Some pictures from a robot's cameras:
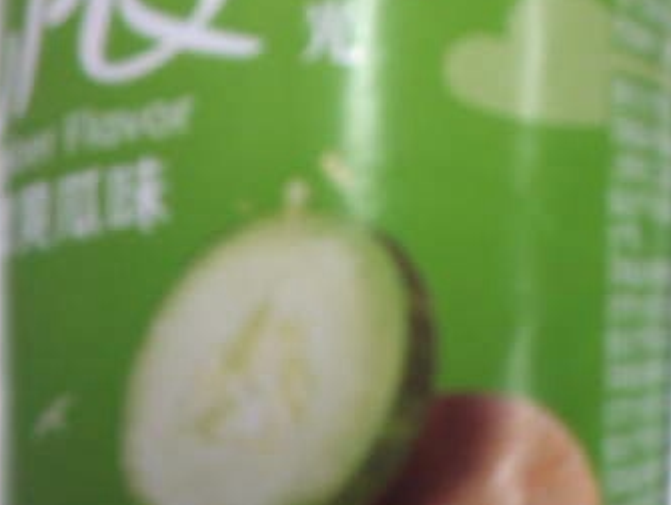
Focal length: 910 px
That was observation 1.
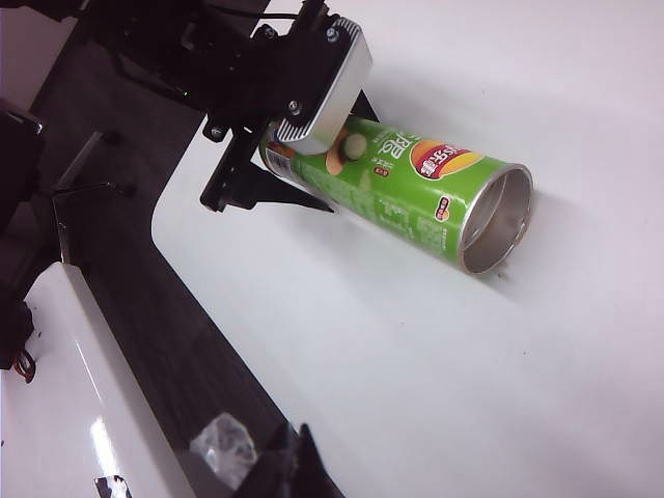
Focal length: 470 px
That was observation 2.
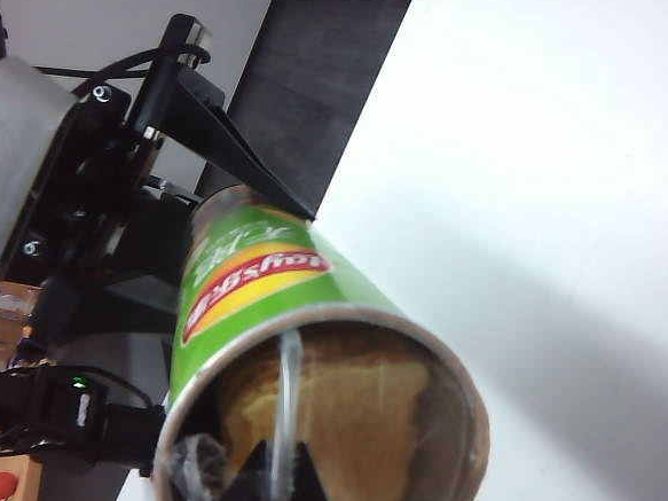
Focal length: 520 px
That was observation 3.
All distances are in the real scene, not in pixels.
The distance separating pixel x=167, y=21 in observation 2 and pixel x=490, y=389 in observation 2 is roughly 289 mm.
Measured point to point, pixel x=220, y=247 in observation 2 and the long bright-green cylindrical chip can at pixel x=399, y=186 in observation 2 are 266 mm apart.
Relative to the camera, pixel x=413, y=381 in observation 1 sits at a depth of 61 mm.
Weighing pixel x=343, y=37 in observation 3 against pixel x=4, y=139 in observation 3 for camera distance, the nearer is pixel x=4, y=139 in observation 3.
